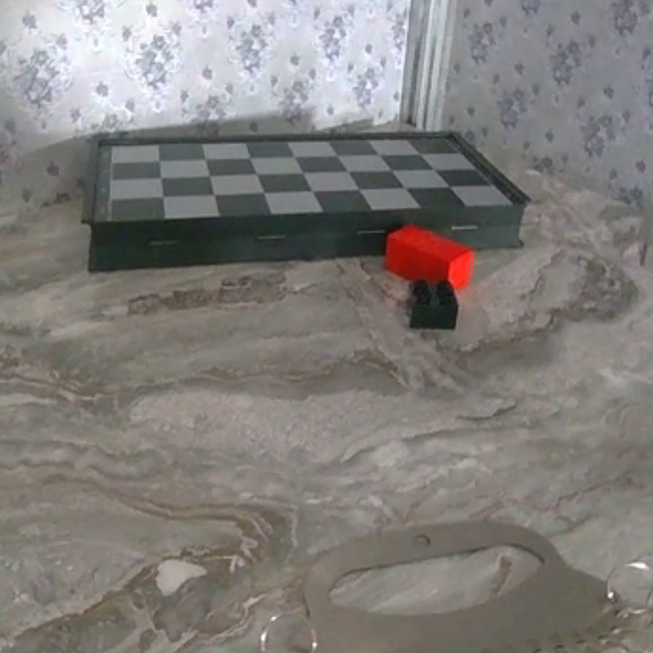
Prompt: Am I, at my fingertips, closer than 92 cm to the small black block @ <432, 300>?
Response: Yes.

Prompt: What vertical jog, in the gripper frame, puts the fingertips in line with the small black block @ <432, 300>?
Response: 12.5 cm down.

